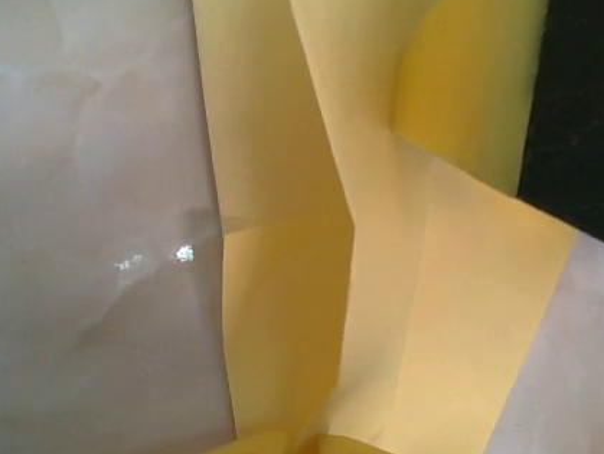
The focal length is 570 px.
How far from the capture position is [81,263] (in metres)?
0.084

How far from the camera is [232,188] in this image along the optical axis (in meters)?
0.094

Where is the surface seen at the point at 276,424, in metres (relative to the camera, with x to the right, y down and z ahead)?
(-0.004, 0.032, 0.092)

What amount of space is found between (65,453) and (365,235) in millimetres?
60

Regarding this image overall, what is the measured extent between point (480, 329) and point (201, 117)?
0.223 feet

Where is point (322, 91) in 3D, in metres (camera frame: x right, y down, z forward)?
(0.004, -0.024, 0.101)

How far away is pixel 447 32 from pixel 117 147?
0.051 meters

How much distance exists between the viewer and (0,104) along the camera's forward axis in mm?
81

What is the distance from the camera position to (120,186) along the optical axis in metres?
0.087

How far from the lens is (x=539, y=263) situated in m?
0.123

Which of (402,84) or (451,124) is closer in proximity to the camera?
(451,124)

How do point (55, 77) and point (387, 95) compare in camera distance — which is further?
point (387, 95)

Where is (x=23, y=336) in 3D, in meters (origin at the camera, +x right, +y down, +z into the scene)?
(-0.040, 0.016, 0.079)

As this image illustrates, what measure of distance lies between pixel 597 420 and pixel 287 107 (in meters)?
0.102

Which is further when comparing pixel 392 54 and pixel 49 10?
pixel 392 54

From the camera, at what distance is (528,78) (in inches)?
2.24

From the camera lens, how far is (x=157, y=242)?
8.9 centimetres

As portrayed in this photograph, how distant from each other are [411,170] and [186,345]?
5.2 cm

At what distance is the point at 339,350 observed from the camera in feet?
0.321

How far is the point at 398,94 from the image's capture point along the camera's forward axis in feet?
0.338
